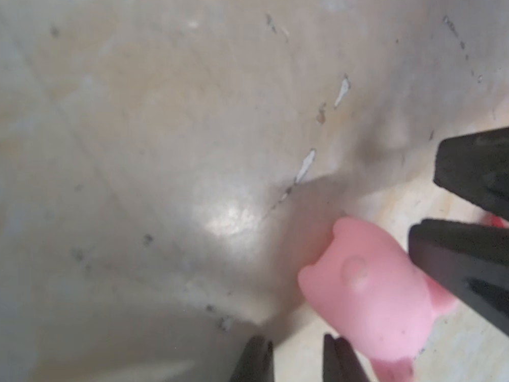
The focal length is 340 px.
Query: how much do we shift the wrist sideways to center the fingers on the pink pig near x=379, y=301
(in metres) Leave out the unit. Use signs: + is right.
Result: 0.02
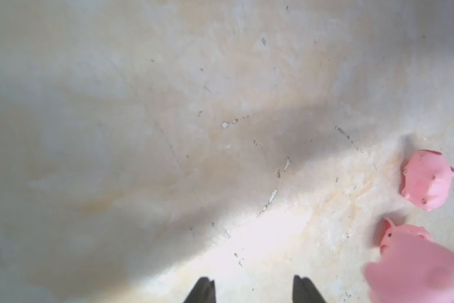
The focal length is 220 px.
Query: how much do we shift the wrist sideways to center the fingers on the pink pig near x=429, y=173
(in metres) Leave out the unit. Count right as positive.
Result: 0.14
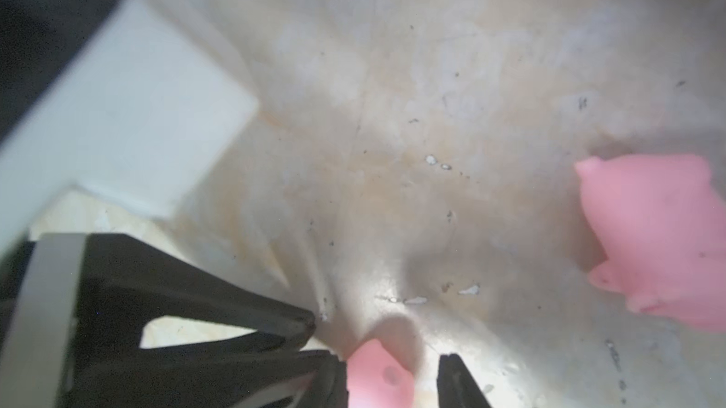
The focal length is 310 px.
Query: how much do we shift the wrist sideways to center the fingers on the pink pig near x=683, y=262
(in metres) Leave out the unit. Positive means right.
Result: 0.07
